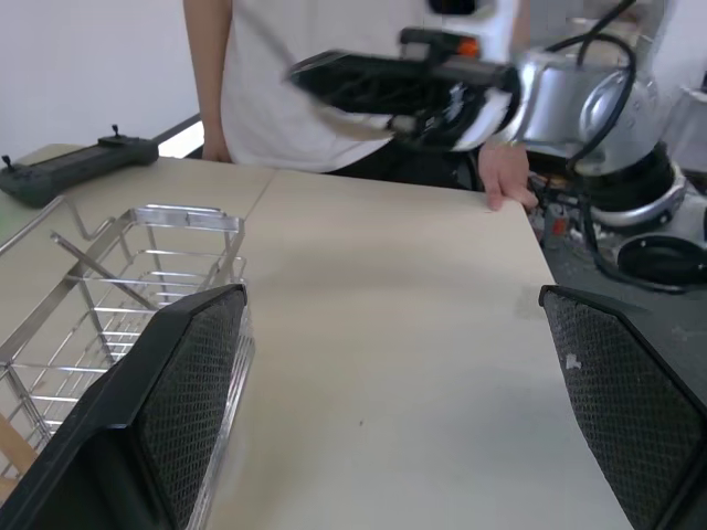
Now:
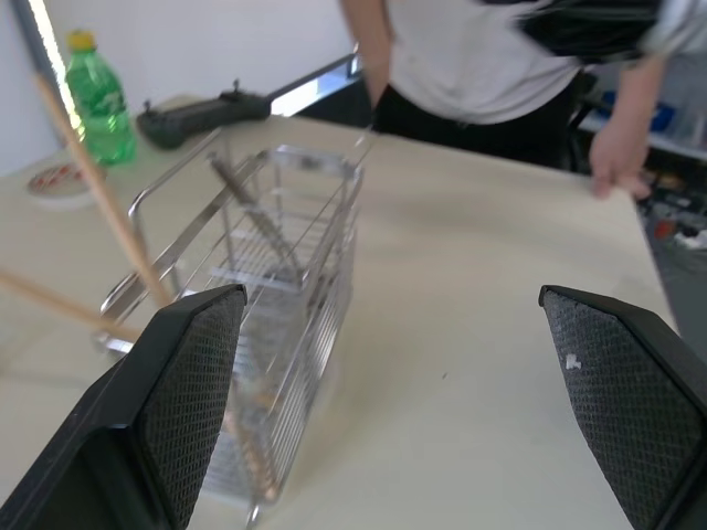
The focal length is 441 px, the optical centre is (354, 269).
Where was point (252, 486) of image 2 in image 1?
out of view
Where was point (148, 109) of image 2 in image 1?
[9, 165]
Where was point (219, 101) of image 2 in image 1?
[97, 148]
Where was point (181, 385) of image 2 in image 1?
on the gripper
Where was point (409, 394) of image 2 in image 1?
[324, 452]
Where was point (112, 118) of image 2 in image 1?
out of view
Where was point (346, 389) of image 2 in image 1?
[255, 458]
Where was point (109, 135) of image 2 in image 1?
out of view
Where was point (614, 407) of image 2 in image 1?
on the gripper
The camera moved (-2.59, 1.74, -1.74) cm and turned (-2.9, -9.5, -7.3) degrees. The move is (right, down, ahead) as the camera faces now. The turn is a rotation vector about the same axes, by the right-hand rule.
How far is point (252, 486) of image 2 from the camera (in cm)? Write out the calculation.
Match in image 1: out of view, so can't triangulate
Depth by eye ≈ 25.9 cm
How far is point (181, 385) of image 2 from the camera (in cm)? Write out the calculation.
Match in image 1: it moves with the camera, so can't triangulate
Depth by eye ≈ 6.8 cm
